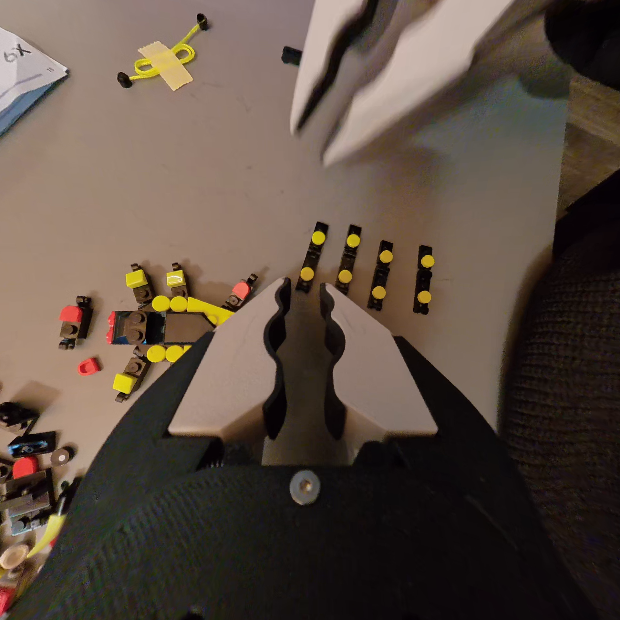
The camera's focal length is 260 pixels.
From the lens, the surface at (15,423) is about 115 mm away.
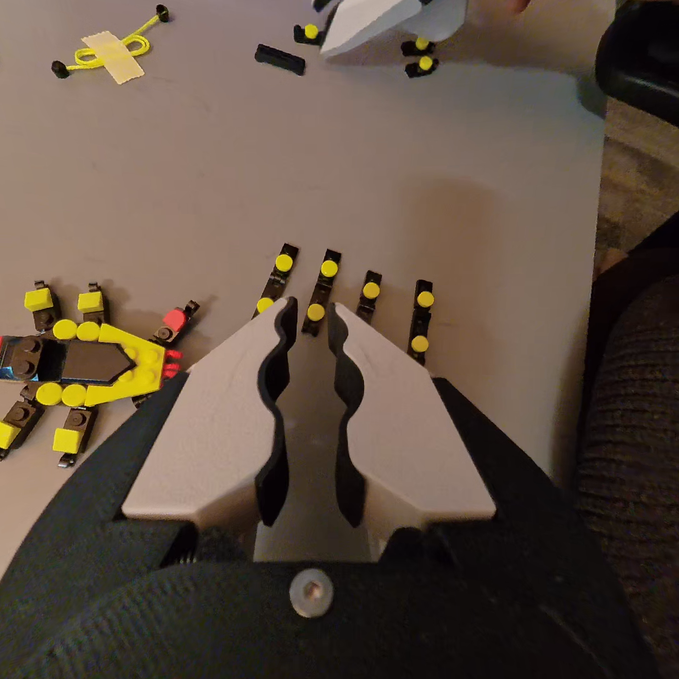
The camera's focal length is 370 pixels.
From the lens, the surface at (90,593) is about 51 mm away.
